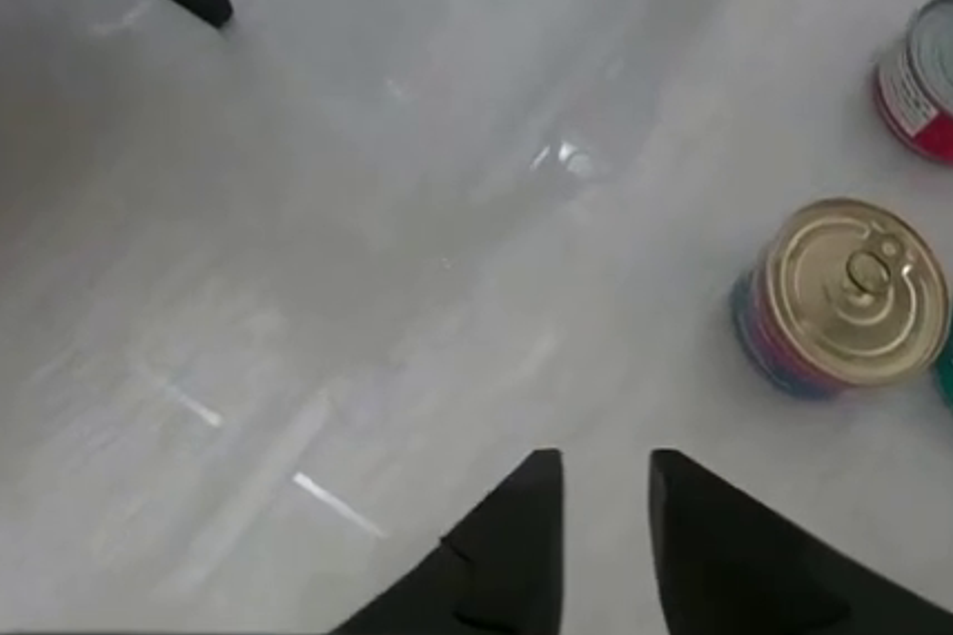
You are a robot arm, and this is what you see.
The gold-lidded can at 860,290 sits 12.5 inches from the camera.
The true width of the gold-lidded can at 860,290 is 3.4 inches.
